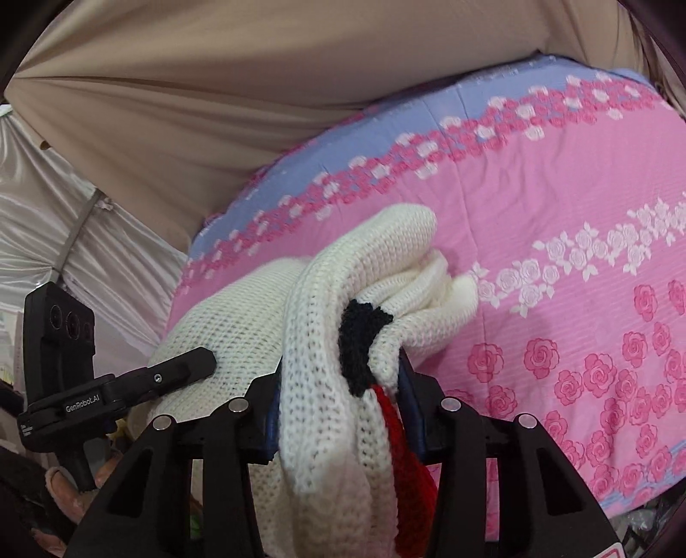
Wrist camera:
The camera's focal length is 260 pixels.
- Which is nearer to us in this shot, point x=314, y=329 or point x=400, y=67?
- point x=314, y=329
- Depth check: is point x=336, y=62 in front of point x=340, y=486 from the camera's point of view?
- no
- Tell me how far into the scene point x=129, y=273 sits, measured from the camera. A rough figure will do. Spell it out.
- twenty-six inches
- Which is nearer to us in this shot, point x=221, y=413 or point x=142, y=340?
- point x=221, y=413
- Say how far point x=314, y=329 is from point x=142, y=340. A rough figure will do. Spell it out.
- thirty-four inches
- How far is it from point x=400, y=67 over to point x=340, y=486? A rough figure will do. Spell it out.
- twenty-four inches
